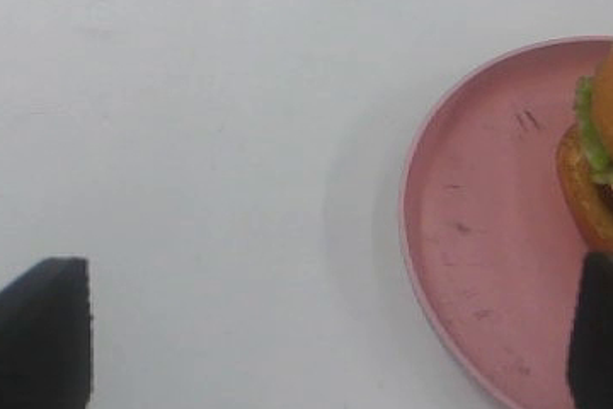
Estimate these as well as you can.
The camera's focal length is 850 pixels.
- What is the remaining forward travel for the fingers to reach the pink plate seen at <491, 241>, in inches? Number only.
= 9.0
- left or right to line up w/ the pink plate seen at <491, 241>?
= right
